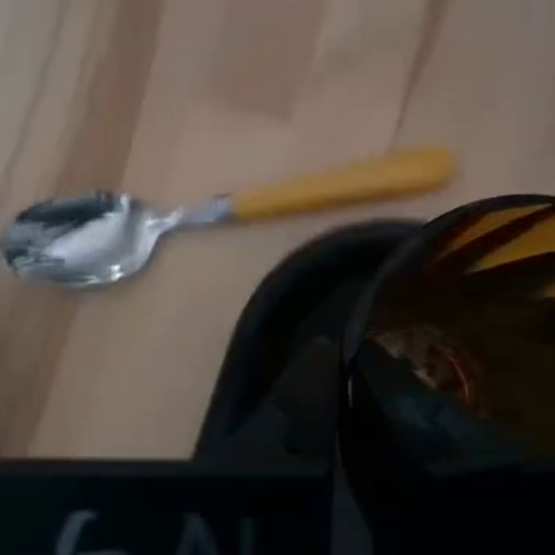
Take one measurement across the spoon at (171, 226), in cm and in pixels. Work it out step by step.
Physical size ~ 18.9 cm
Edges: (2, 253), (445, 184)
Size in pixels = sqrt((445 - 2)**2 + (253 - 184)**2) = 448 px
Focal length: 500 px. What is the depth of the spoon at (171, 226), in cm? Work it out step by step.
Depth = focal length * physical size / size in pixels = 500 * 18.9 / 448 = 21.1 cm
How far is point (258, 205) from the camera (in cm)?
21.8
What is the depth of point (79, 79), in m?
0.23
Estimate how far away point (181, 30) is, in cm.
23.0
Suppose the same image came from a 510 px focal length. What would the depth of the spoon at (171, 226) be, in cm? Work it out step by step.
Depth = focal length * physical size / size in pixels = 510 * 18.9 / 448 = 21.5 cm
